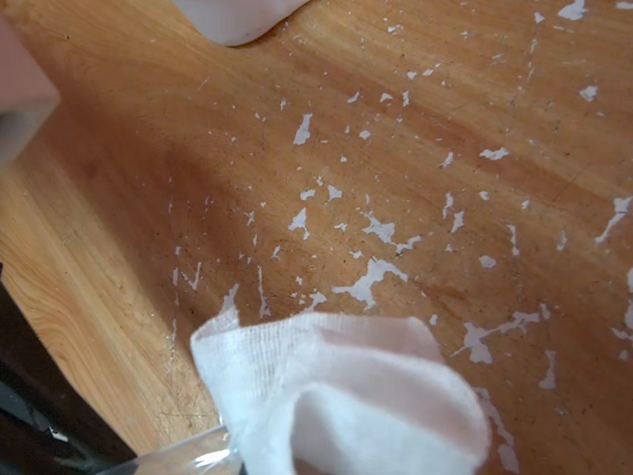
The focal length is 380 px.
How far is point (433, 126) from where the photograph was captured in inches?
8.43

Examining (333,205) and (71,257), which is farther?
(71,257)

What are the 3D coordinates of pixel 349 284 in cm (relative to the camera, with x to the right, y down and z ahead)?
(1.5, 2.3, 20.2)

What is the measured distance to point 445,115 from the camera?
0.214 m

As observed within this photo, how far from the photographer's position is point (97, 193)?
27.6 centimetres

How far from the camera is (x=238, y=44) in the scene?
10.77 inches

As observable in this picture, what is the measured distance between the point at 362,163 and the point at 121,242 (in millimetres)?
171

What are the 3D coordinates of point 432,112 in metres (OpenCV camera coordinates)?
(0.059, -0.061, 0.217)

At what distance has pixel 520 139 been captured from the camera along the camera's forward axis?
20.0 cm

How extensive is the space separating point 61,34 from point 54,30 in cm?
1.7

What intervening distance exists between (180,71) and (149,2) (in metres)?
0.090

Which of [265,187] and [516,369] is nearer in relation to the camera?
[516,369]

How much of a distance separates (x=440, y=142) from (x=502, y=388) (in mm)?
113

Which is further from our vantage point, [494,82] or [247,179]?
[247,179]

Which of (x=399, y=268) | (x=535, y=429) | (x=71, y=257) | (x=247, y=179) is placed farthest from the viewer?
(x=71, y=257)

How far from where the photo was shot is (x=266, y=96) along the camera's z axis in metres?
0.254

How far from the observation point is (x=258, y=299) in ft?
0.700

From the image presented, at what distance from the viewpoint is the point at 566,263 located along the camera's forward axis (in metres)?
0.178

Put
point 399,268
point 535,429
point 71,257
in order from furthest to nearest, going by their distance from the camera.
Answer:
1. point 71,257
2. point 399,268
3. point 535,429

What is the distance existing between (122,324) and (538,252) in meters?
0.234

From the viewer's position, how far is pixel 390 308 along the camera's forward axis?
192 mm

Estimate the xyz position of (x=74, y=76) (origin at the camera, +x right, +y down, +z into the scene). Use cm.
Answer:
(-22.0, -13.6, 32.8)

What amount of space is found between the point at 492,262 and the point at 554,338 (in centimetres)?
3.7
